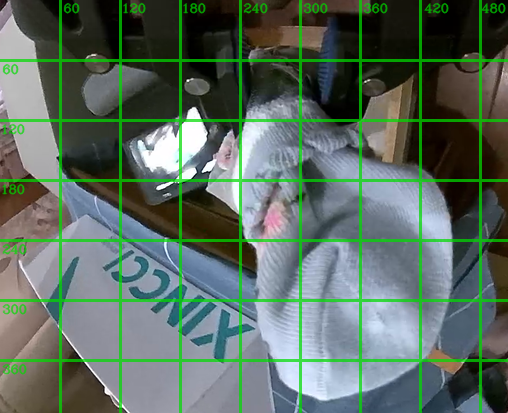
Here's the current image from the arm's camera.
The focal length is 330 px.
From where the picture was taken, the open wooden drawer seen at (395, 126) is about 257 millimeters away.
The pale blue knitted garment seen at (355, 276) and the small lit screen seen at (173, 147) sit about 189 millimeters from each other.
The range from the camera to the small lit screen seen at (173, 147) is 230 millimeters.
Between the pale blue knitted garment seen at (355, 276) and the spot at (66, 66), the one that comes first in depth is the pale blue knitted garment seen at (355, 276).
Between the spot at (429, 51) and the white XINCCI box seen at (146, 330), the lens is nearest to the spot at (429, 51).
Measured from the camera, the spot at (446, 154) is 496 millimeters away.
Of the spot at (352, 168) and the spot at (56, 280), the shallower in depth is the spot at (352, 168).
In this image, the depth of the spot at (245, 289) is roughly 213 millimeters.
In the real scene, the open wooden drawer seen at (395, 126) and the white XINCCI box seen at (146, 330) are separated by 263 millimeters, point to point.
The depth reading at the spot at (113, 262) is 303 millimeters.
